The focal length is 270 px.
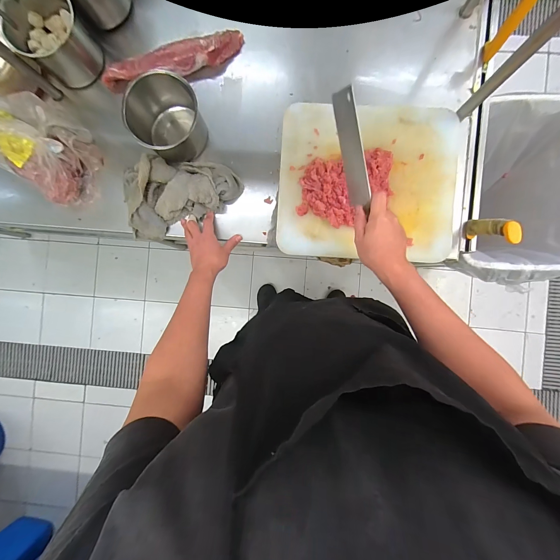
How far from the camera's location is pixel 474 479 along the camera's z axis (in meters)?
0.165

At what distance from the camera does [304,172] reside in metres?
0.601

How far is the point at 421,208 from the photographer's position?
1.966 feet

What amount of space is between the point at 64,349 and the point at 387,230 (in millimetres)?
1859

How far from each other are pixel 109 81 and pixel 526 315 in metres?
1.976

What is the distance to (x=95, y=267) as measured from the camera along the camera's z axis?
1.545 meters

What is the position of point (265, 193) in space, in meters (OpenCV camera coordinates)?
(-0.034, -0.208, 0.640)

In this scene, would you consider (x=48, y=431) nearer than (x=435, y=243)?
No

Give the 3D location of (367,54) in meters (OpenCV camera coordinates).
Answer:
(0.209, -0.539, 0.635)

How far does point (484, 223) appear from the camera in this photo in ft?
1.810

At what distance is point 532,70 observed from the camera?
138.4 centimetres

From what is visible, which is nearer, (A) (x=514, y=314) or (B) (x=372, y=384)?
(B) (x=372, y=384)

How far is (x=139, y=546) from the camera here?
15.3cm

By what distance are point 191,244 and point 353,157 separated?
0.383m

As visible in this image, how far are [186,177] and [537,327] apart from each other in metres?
1.803

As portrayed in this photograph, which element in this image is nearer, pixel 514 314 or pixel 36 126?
pixel 36 126

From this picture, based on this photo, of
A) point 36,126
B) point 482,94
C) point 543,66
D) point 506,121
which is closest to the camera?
point 482,94

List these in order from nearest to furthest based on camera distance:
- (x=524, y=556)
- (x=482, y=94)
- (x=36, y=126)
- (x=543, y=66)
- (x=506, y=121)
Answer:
1. (x=524, y=556)
2. (x=482, y=94)
3. (x=36, y=126)
4. (x=506, y=121)
5. (x=543, y=66)

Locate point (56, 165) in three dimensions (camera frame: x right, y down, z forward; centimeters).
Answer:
(-51.5, -26.6, 61.3)

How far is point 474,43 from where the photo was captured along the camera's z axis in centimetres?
60.5

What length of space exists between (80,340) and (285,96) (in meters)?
1.643

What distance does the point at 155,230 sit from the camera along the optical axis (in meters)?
0.644

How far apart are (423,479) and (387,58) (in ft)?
2.681
